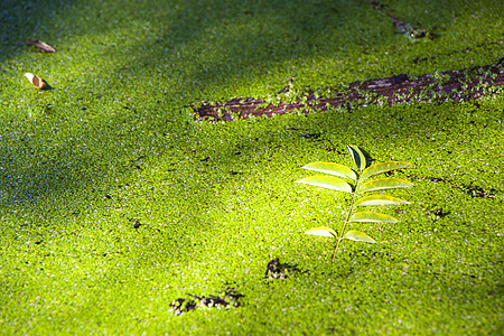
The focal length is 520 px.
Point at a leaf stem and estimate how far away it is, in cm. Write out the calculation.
Pixel: (346, 220)
Endpoints: (333, 261), (360, 175)
Size in pixels = √((360 − 333)² + (261 − 175)²) = 90 px
True size ≈ 11.5 cm
Depth = focal length × true size ÷ size in pixels = 520 × 11.5 ÷ 90 = 66.4 cm
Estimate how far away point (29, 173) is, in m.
0.764
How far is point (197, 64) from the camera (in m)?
0.946
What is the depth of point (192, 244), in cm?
66.2
